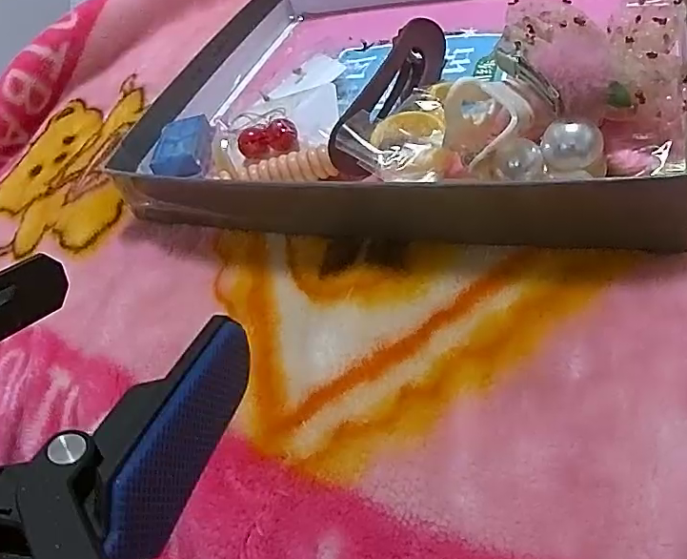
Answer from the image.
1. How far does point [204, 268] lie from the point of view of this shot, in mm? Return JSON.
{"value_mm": 293}
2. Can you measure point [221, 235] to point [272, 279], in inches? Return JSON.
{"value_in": 2.0}
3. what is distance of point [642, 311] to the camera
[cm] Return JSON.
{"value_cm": 18.5}
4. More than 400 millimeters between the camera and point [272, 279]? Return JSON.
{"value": false}
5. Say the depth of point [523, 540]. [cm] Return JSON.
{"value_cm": 16.0}
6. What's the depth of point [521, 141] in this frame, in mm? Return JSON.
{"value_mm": 206}
